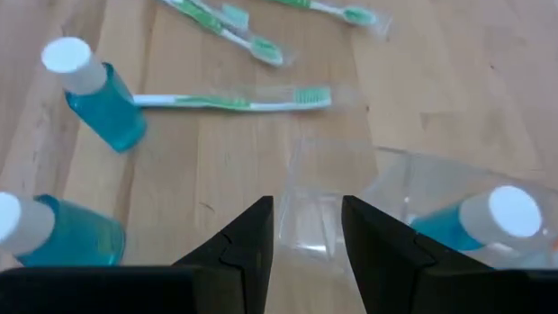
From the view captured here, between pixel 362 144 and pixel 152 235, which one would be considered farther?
pixel 362 144

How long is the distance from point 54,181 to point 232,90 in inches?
5.87

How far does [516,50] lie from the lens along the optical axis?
0.925ft

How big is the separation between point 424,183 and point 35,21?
367 millimetres

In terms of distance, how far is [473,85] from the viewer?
0.862ft

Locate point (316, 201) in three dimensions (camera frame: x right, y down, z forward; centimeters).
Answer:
(2.7, 3.3, 21.4)

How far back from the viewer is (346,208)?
3.96 inches

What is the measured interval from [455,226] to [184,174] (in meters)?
0.176

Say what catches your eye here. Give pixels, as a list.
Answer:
- clear organizer (321, 214)

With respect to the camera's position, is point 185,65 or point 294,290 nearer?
point 294,290

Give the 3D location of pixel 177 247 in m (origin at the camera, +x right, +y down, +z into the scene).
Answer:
(-0.069, 0.062, 0.197)

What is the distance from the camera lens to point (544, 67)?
0.275 m

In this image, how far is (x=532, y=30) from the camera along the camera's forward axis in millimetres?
294

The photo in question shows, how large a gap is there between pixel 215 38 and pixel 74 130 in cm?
14.1

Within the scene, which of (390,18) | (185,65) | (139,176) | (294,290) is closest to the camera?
(294,290)

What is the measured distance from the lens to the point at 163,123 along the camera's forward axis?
0.758 ft

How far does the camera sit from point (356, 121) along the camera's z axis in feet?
0.792

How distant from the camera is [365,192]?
0.219 metres
